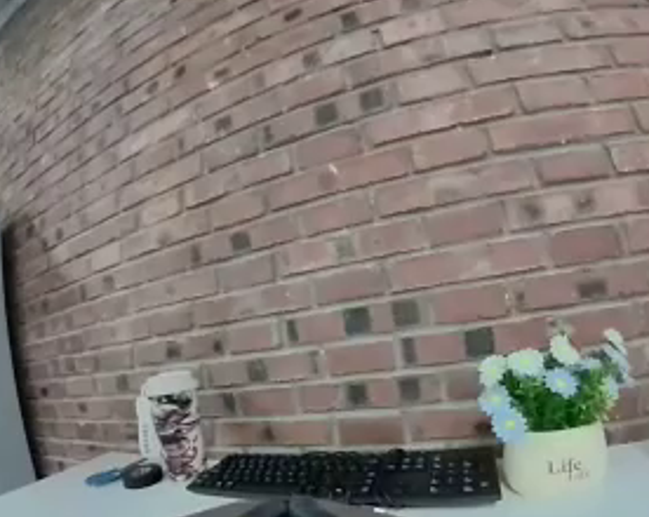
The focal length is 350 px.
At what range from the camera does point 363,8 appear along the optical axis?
59.2 cm

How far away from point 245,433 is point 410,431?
29.1cm

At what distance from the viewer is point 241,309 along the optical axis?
0.601 metres

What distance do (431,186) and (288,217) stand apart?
231 millimetres

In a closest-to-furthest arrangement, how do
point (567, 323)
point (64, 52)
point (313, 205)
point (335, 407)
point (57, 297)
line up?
point (567, 323) → point (335, 407) → point (313, 205) → point (57, 297) → point (64, 52)

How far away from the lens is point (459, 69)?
53.2 centimetres

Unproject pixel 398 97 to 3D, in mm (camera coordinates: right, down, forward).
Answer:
(119, -257, 557)

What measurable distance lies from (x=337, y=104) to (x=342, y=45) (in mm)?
117

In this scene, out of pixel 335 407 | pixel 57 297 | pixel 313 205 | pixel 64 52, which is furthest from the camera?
pixel 64 52

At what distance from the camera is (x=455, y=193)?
1.691 ft

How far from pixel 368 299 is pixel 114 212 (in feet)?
1.942

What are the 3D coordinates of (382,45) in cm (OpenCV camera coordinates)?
(10.0, -36.0, 57.4)

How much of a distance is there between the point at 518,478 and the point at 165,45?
3.324ft

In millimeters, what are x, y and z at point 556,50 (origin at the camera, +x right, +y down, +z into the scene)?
(362, -336, 489)

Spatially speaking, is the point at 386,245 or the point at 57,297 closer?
the point at 386,245

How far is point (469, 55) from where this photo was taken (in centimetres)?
52.9

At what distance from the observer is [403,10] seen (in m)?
0.569

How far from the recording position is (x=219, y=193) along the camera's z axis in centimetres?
63.8

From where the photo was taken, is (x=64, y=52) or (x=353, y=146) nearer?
(x=353, y=146)

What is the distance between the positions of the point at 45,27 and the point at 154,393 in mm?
1342

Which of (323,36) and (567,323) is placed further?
(323,36)

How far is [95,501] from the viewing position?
1.350ft

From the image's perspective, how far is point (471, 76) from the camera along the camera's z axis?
0.525 m
